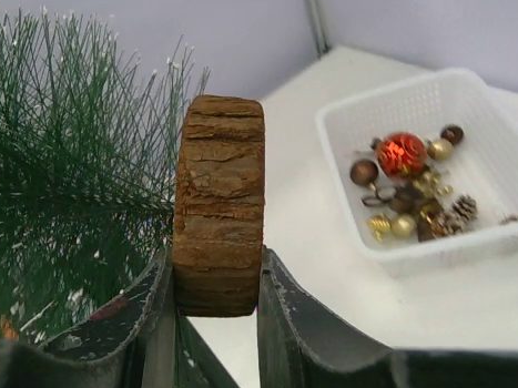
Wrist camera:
Q: Moving the frosted pinecone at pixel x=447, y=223 and the brown disc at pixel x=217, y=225 only sideways so that one eclipses the other as seen from the camera, which gets eclipsed, the frosted pinecone or the brown disc?
A: the frosted pinecone
Q: Which side of the frosted pinecone, right or left in the camera view, faces away from the brown disc?
A: right
Q: If a push sent the brown disc sliding away from the red bauble, which direction would it head from the camera's viewpoint, right or left?
A: left
Q: A helper must lay a rope straight from the camera to one object. Which requires the shortest rope, the frosted pinecone or the brown disc?
A: the brown disc
Q: Rejecting the object shown lower in the frame, which of the red bauble or the brown disc would be chosen?
A: the red bauble
